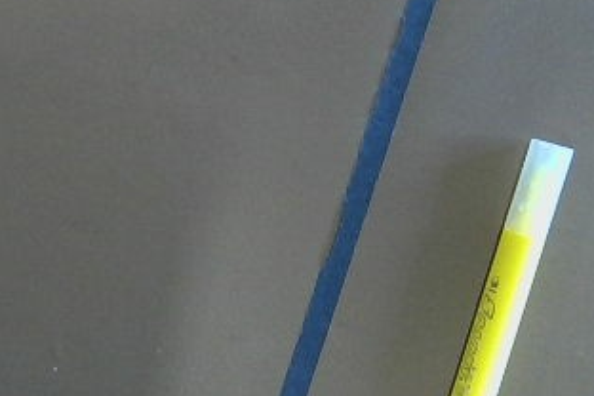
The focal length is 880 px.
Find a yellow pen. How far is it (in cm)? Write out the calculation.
Position in the image: (492, 336)
Endpoints: (476, 305), (521, 319)
Apparent span = sqrt((521 - 476)**2 + (319 - 305)**2) = 47 px
Real span ~ 1.7 cm
Distance from the camera = focal length * real span / apparent span = 880 * 1.7 / 47 = 31.8 cm
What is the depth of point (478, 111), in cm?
33.5
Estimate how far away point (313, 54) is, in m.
0.34
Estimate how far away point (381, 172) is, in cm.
33.9
